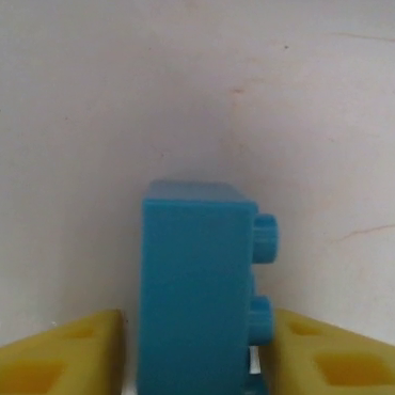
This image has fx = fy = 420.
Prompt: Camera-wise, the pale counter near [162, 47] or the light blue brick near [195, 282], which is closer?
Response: The light blue brick.

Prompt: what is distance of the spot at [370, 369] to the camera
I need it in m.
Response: 0.070 m.

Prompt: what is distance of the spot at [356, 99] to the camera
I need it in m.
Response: 0.102 m.

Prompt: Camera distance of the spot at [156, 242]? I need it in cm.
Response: 7.1 cm.

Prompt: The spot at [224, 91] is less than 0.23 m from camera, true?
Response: Yes.

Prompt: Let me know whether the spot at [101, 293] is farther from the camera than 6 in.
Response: No.

